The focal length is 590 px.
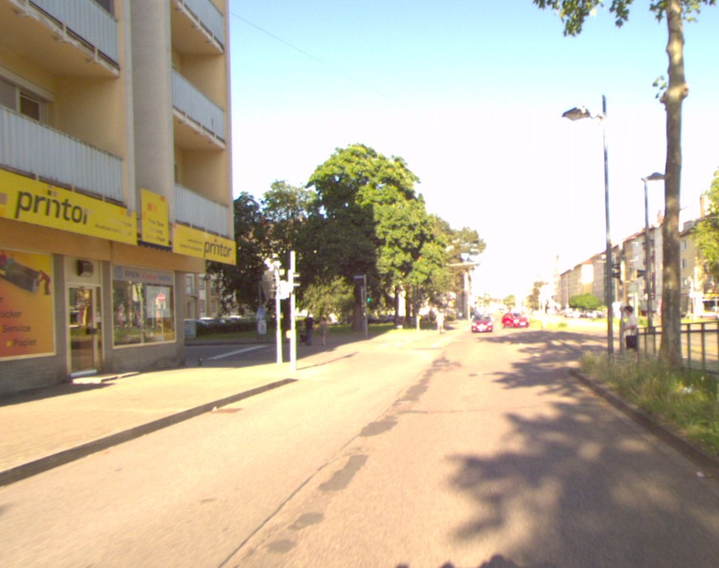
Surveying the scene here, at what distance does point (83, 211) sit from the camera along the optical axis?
12764 mm

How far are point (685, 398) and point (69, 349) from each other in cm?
1328

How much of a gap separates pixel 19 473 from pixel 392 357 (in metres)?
17.1

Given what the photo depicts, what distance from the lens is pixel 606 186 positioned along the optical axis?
12.8 meters

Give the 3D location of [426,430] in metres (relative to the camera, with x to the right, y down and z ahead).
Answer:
(1.05, 2.11, 8.34)

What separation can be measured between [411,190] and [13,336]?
106ft

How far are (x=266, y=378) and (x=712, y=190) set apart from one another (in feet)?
234

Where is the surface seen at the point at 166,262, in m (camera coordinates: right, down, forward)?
(-5.31, -0.58, 19.06)

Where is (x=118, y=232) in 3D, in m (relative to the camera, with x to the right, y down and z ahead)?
(-4.81, -1.02, 13.94)

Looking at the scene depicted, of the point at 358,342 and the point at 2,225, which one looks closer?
the point at 2,225

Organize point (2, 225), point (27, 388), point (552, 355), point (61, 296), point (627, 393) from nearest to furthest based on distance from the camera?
point (627, 393), point (2, 225), point (27, 388), point (61, 296), point (552, 355)

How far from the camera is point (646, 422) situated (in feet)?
23.1

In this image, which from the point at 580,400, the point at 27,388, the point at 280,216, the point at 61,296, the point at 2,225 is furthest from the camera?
the point at 280,216

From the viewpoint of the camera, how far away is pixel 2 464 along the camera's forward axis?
295 inches

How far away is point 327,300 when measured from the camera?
236ft

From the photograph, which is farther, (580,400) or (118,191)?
(118,191)

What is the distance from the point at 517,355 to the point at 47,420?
590 inches

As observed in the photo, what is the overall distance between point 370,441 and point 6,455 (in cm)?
423

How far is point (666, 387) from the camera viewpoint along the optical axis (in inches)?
314

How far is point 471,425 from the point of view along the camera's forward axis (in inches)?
332

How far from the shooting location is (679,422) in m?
6.12

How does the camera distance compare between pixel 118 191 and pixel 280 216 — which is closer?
pixel 118 191

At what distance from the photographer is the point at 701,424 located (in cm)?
619
